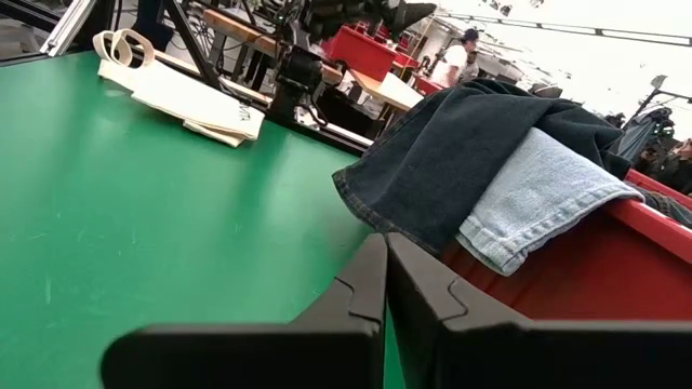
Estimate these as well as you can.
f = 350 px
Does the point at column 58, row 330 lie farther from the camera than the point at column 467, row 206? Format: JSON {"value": false}
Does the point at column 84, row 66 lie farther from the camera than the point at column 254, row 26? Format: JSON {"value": false}
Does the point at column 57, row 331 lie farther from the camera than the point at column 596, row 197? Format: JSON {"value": false}
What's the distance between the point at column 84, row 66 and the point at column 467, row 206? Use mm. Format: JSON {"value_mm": 601}
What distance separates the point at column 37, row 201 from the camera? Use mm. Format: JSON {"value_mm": 279}
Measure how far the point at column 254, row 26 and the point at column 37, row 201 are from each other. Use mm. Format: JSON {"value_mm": 1977}
